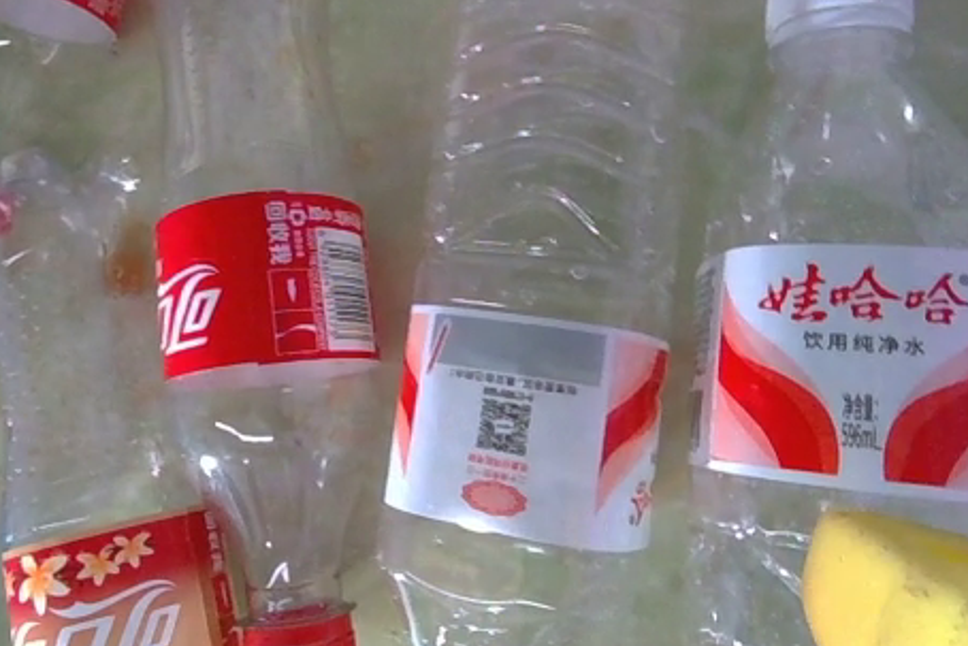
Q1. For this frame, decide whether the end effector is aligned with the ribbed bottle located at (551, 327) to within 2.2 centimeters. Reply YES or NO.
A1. NO

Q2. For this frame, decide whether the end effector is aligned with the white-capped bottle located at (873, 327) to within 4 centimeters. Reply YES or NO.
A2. NO

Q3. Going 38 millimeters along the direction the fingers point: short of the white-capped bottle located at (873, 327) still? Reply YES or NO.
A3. YES

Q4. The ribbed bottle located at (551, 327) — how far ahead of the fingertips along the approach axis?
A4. about 0.09 meters

